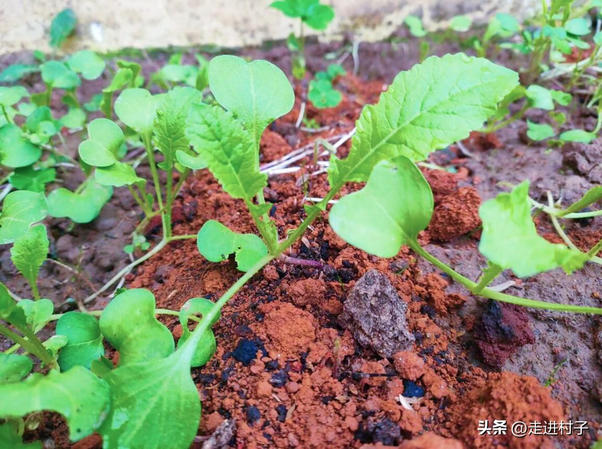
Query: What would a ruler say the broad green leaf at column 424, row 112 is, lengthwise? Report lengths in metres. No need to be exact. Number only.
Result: 0.05
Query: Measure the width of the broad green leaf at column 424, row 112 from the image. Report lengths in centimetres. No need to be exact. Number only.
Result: 2
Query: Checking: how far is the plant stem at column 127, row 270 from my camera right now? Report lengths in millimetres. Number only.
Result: 197
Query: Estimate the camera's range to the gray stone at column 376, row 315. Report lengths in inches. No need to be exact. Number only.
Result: 6
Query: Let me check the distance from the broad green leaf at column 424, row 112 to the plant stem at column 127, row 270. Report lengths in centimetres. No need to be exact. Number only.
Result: 11
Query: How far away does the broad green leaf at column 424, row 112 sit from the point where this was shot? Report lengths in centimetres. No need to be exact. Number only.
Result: 16
